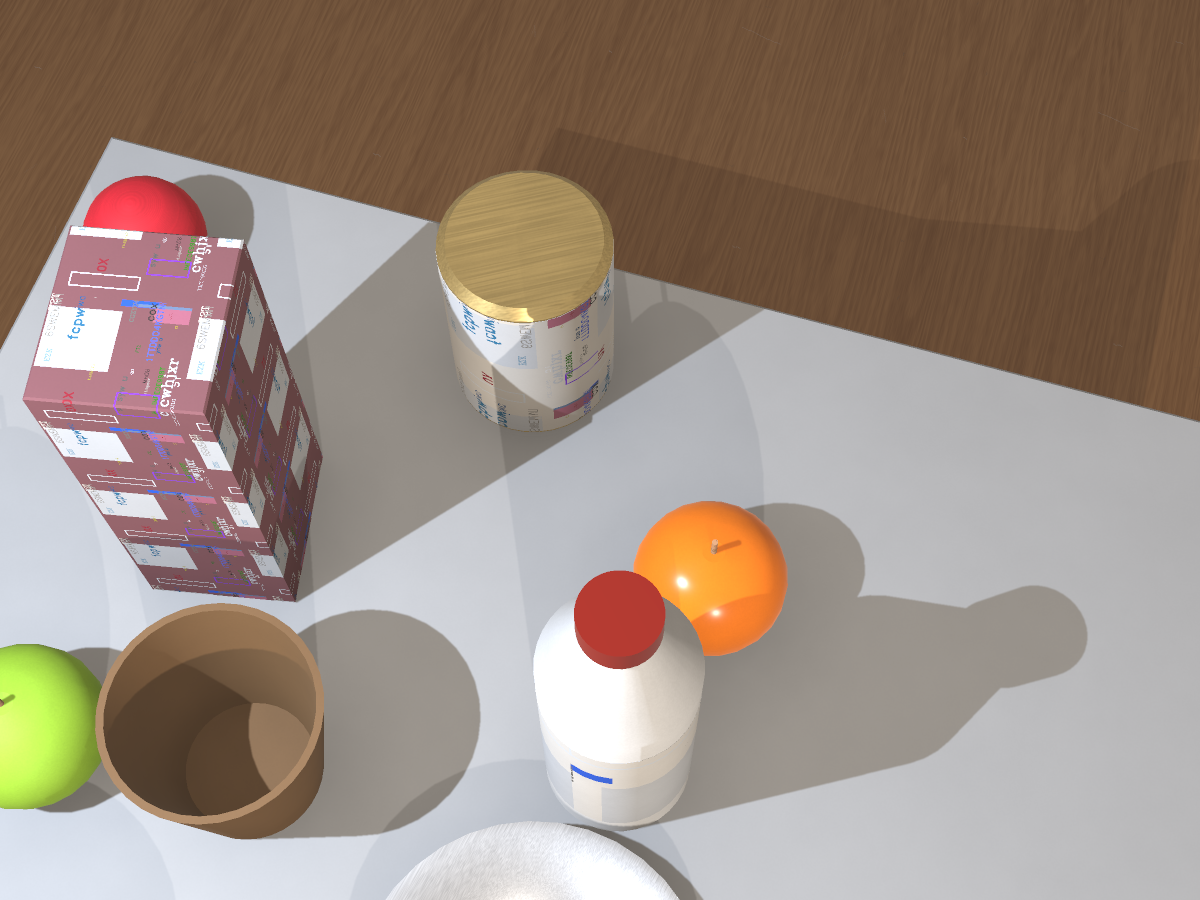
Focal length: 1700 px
Question: How far away does the bottle located at [618, 701] sit from the point where this was shot?
[A] 0.27 m
[B] 0.58 m
Answer: B

Question: How far away does the box located at [179, 410] sit from the point where this was shot?
[A] 0.89 m
[B] 0.58 m
Answer: B

Question: How far away does the can located at [529, 298] sit from the point where this was shot?
[A] 1.49 m
[B] 0.69 m
Answer: B

Question: How far away does the cup located at [215, 721] sit from the point where this was shot?
[A] 0.33 m
[B] 0.72 m
[C] 1.58 m
Answer: B

Question: How far away does pixel [465, 699] sit from the point where this was shot?
[A] 1.03 m
[B] 0.73 m
[C] 1.45 m
[D] 0.52 m
Answer: B

